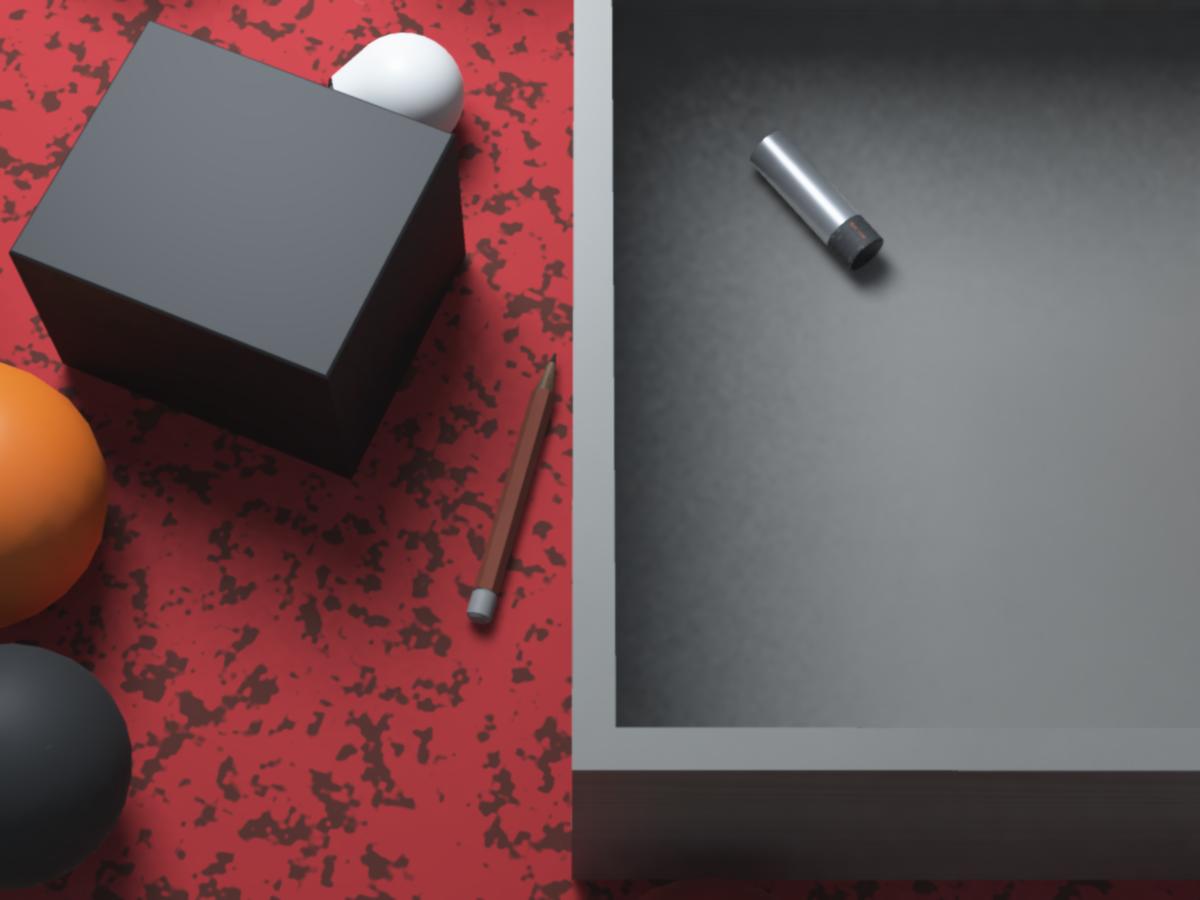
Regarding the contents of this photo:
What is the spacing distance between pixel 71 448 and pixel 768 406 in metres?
0.211

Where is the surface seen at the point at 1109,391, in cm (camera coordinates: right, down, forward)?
(15.8, -1.8, 68.3)

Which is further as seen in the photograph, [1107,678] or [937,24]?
[937,24]

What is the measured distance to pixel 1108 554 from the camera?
662 millimetres

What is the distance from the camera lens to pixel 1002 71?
72.9 cm

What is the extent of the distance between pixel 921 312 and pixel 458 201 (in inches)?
5.91

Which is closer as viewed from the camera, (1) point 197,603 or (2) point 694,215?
(1) point 197,603

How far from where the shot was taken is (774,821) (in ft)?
1.839

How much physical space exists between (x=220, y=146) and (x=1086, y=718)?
301 mm

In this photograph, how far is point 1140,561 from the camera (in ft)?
2.168

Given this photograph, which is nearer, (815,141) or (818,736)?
(818,736)

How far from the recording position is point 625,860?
1.973 ft

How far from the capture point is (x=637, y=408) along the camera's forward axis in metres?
0.679

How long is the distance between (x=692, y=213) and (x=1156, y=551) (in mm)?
180

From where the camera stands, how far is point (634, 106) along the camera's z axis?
0.721 metres

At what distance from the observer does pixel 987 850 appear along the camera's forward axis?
59.1cm

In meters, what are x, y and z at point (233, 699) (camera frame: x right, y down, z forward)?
(-0.107, 0.073, 0.643)
